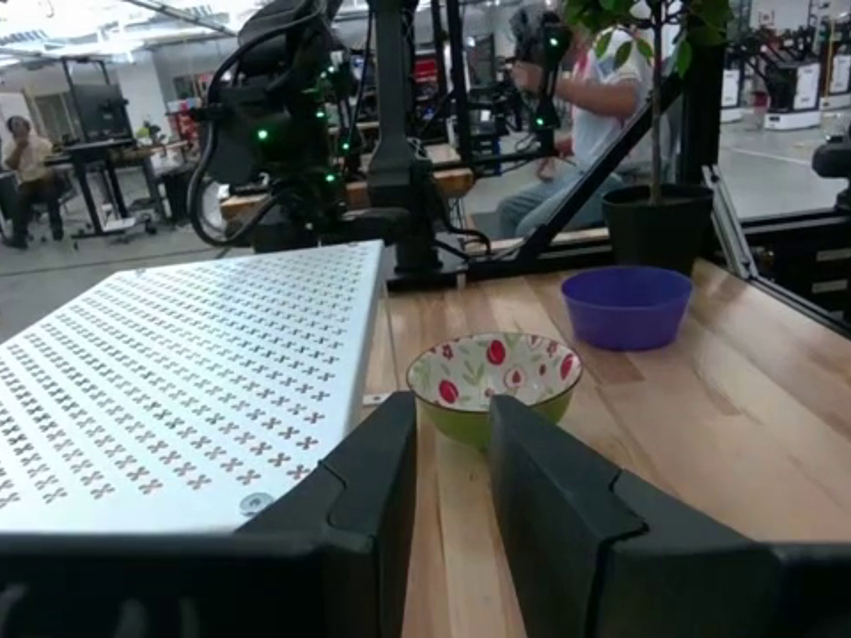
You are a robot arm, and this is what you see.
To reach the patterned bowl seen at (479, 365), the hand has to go right.
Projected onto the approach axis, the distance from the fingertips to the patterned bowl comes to 30.8cm.
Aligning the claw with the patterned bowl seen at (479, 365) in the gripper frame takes 4.1cm right and 12.5cm down.
